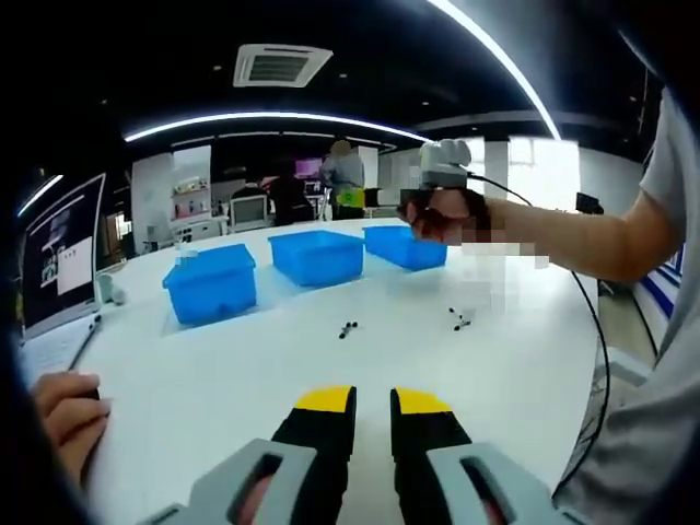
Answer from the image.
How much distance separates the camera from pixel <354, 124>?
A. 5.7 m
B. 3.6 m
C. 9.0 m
B.

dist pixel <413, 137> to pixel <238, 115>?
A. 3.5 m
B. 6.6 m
A.

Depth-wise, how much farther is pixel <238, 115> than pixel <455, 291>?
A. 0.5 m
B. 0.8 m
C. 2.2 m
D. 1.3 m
C.

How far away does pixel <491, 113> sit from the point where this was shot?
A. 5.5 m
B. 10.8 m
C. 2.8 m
C.

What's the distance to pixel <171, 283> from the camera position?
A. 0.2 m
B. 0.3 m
A.

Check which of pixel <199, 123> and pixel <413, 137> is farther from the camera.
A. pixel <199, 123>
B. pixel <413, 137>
B.

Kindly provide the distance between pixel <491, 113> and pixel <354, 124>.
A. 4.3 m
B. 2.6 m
B.

